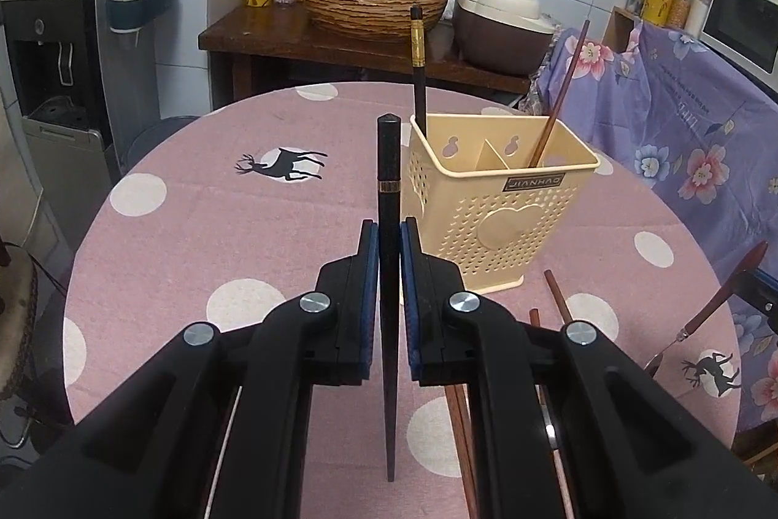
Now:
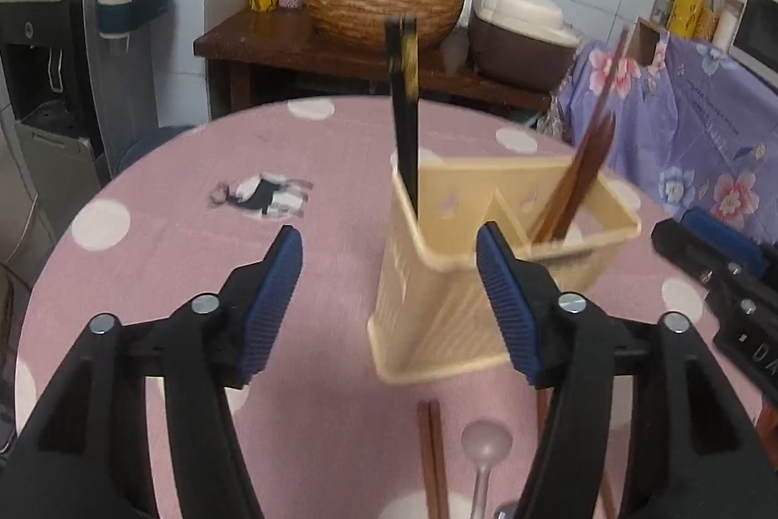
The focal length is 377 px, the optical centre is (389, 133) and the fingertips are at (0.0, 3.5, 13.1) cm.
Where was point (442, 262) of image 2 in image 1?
[455, 175]
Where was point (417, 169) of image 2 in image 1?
[425, 117]
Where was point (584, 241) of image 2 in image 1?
[556, 168]
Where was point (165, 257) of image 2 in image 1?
[204, 216]
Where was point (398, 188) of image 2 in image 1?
[416, 129]
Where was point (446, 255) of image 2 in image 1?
[457, 173]
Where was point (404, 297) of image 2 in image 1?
[423, 214]
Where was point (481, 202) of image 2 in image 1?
[476, 148]
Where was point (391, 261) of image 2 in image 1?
[410, 190]
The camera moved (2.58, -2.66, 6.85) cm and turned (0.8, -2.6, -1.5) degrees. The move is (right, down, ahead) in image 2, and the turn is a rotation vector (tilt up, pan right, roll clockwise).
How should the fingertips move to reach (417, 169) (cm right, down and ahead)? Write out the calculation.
In image 1: (425, 117)
Lens distortion: small
With the camera's turn undone = (425, 117) rotated by (-0.8, 2.6, 1.5) degrees = (443, 123)
Shift in y = 123 - 169 = -46 px
Pixels from centre = 123 - 133 = -10 px
Depth = (focal length * move down - pixels from centre * move ahead) / shift = (377 * (-2.66) - (-10) * 6.85) / (-46) = (-1002.82 - (-68.5)) / (-46) = -934.32 / (-46) = 20.3 cm
Right of the camera = (x - centre x) * depth / focal length = (417 - 389) * 20.3 / 377 = 1.5 cm
Down from the camera = (y - centre y) * depth / focal length = (169 - 133) * 20.3 / 377 = 1.9 cm
Offset = (right, down, depth) - fingertips = (1.5, 1.9, 20.3) - (0.0, 3.5, 13.1) = (1.5, -1.6, 7.2) cm
Between the fingers? no
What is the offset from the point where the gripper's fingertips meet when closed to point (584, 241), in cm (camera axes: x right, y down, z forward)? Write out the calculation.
In image 1: (556, 168)
Lens distortion: too large to triangulate
Depth: about 16.9 cm
Right of the camera: about 10.0 cm
Down from the camera: about 5.5 cm
Offset = (right, down, depth) - fingertips = (10.0, 5.5, 16.9) - (0.0, 3.5, 13.1) = (10.0, 2.0, 3.8) cm
Between the fingers? no
